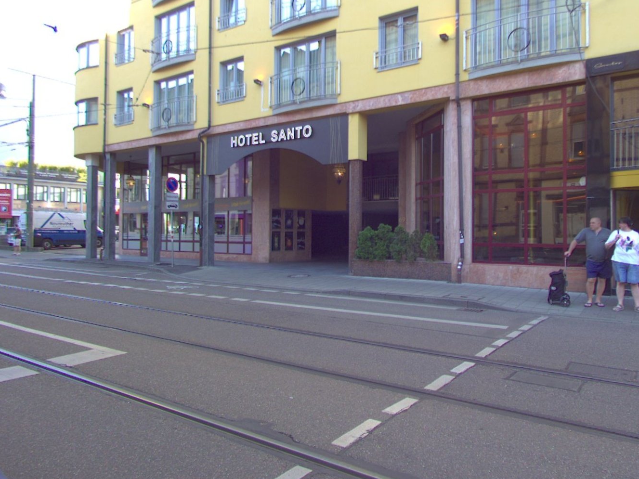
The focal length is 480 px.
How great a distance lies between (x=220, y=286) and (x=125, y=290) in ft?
8.26

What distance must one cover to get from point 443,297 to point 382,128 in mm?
8349

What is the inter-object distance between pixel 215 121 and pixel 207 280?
6.24 meters

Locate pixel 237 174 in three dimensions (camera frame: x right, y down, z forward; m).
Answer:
(-3.72, -2.92, 22.13)

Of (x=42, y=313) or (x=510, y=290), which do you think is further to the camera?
(x=510, y=290)

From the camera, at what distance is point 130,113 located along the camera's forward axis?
22270 millimetres

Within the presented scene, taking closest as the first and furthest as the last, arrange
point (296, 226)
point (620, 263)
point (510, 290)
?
point (620, 263) → point (510, 290) → point (296, 226)

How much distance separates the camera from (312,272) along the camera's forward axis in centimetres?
1655

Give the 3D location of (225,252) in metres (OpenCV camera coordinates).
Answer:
(-4.24, 0.57, 22.25)

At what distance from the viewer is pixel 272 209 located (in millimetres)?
20935

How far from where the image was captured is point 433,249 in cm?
1329

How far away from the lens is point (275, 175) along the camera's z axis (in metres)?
21.0

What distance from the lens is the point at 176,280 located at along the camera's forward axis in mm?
16008

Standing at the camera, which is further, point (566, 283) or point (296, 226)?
point (296, 226)

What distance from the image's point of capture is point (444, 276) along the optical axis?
12871mm

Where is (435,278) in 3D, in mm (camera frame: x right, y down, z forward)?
(3197, 1049, 13033)

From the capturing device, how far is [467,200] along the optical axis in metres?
12.4

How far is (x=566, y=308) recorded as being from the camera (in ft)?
30.7

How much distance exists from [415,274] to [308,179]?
10683mm

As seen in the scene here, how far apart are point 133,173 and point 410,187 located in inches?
725

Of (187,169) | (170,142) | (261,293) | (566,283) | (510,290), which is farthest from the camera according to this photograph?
(187,169)

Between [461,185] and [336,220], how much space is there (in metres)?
19.8

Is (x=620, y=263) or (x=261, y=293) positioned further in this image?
(x=261, y=293)
